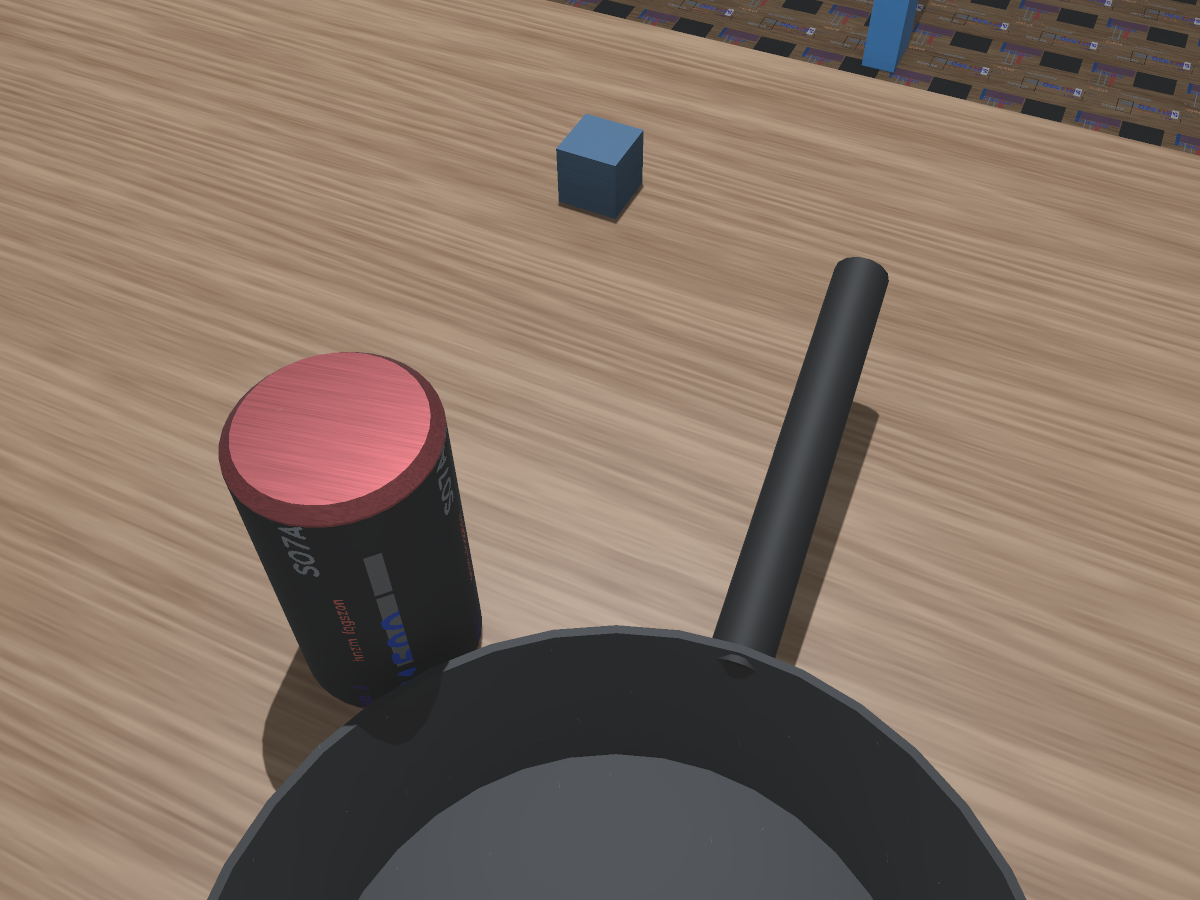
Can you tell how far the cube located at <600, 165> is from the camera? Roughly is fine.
Approximately 546mm.
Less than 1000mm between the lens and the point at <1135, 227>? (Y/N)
Y
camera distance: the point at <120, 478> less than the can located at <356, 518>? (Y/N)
N
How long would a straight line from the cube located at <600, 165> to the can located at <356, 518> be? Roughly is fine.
That's roughly 295mm.
